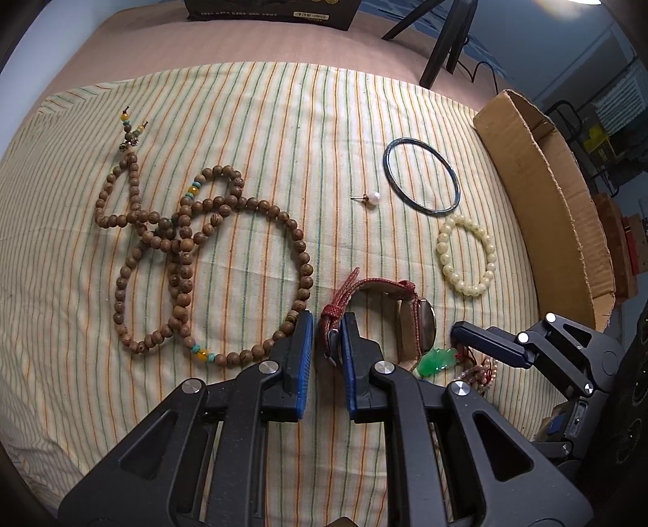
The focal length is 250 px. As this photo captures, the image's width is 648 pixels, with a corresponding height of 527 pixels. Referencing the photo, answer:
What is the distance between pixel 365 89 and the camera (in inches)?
7.28

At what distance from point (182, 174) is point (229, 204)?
40 mm

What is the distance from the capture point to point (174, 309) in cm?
9.8

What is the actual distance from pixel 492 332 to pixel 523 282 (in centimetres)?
8.8

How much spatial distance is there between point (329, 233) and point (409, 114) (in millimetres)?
144

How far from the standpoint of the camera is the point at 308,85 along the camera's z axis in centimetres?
17.2

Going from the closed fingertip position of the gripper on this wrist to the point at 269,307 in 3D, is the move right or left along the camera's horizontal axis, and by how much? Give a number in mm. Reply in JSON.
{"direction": "left", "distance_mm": 27}

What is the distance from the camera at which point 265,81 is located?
0.531 feet

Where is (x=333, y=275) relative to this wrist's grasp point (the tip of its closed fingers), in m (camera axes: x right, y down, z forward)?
(0.005, -0.024, 0.001)

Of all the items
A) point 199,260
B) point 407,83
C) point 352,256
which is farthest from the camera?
point 407,83

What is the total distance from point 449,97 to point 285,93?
0.211 m

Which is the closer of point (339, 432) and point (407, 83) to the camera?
point (339, 432)

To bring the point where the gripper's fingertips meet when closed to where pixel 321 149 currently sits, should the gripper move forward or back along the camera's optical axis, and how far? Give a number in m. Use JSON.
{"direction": "forward", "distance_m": 0.023}

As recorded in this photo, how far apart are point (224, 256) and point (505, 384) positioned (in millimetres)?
222

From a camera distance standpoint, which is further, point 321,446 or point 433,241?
point 433,241

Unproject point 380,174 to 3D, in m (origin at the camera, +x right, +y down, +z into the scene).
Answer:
(0.037, -0.055, 0.159)

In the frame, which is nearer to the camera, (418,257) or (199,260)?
(199,260)

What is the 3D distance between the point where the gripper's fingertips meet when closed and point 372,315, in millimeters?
26

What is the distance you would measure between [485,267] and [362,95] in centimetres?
17.2

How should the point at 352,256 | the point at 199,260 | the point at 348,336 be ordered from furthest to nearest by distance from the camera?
the point at 352,256 → the point at 199,260 → the point at 348,336

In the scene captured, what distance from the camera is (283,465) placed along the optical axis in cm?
9.7

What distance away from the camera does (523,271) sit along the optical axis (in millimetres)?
173

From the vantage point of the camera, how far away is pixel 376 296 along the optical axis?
13.4 cm

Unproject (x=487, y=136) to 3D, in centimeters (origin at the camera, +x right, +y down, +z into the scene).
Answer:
(17.0, -12.5, 19.9)

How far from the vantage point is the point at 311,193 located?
0.142 metres

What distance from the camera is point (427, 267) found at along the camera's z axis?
0.147 metres

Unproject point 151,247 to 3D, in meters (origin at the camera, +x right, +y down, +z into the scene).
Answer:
(-0.094, -0.004, 0.112)
